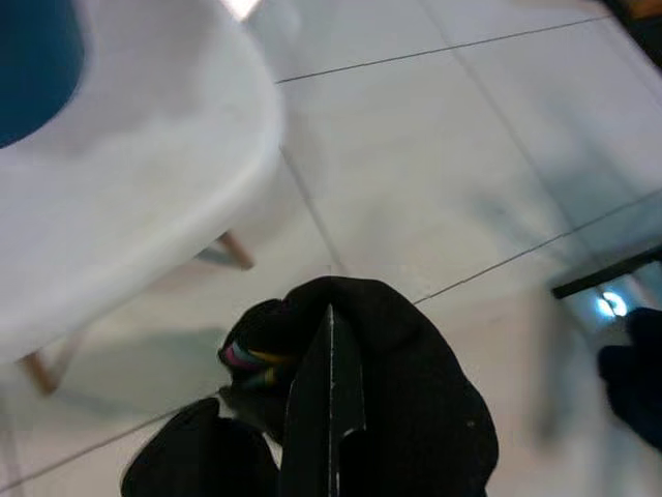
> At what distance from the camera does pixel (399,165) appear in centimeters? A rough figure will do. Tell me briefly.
Along the camera's viewing axis, pixel (399,165) is 94 cm out.
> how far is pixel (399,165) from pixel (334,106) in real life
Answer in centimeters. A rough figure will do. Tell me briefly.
The distance of pixel (334,106) from pixel (399,165) is about 20 cm.
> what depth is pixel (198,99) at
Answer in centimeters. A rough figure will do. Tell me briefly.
In camera coordinates, pixel (198,99) has a depth of 40 cm.
